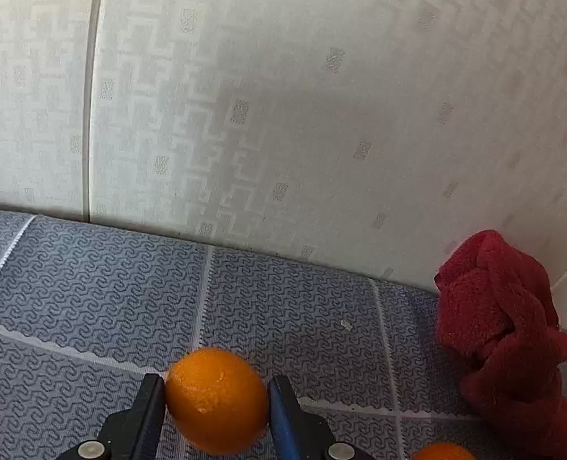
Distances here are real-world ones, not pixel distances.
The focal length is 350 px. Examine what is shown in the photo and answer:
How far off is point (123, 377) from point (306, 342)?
88 mm

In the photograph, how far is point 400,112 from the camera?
0.164 metres

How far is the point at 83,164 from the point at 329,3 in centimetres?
14.7

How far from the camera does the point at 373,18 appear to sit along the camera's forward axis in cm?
13.2

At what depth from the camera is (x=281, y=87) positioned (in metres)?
0.153

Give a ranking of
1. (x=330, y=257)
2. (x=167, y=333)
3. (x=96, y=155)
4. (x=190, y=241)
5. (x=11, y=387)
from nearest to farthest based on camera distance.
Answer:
(x=11, y=387) < (x=167, y=333) < (x=96, y=155) < (x=190, y=241) < (x=330, y=257)

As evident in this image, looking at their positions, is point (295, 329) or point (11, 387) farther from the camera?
point (295, 329)

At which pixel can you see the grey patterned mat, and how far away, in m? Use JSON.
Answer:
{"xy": [81, 294], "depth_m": 0.137}

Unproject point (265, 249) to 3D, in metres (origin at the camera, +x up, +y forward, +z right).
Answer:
(-0.012, 0.215, -0.011)

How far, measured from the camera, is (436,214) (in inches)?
8.29

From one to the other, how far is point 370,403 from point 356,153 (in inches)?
4.93

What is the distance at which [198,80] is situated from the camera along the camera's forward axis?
146mm

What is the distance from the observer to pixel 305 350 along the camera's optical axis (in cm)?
16.0

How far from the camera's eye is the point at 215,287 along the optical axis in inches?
6.64

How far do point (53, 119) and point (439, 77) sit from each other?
19.2 centimetres

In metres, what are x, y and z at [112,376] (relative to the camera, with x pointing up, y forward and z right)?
(-0.057, 0.116, -0.066)

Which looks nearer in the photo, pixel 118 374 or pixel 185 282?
pixel 118 374

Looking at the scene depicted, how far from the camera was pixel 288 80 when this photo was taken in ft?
0.493
